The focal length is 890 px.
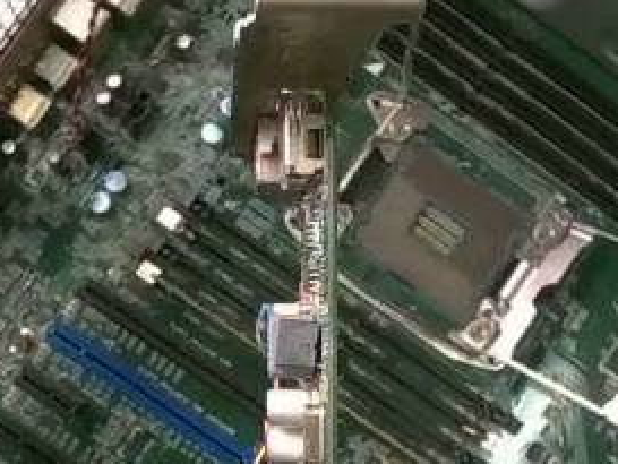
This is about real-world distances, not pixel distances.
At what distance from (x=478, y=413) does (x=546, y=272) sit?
0.060 metres

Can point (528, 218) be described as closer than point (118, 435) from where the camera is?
No

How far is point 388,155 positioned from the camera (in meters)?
0.353

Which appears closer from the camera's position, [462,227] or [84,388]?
[84,388]

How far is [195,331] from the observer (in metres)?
0.338

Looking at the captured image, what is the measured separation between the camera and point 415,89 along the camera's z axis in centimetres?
35.9

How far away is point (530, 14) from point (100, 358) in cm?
21.4

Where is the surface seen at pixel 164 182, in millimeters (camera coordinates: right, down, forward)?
(-56, -19, 343)

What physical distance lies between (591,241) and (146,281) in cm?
17.0

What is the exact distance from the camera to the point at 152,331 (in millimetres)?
326

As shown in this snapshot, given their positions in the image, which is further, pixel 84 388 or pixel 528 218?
pixel 528 218

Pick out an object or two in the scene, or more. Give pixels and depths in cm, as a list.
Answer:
- gpu (297, 342): 15.3 cm
- motherboard (578, 456): 35.2 cm
- cpu socket (456, 241): 35.4 cm

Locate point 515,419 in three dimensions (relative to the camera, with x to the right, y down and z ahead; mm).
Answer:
(78, 72, 342)

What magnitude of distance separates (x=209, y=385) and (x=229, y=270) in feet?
0.147

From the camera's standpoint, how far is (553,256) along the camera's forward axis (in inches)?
13.78

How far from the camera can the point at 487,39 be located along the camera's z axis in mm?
362

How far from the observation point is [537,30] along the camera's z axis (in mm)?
367

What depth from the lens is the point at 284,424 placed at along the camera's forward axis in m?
0.154
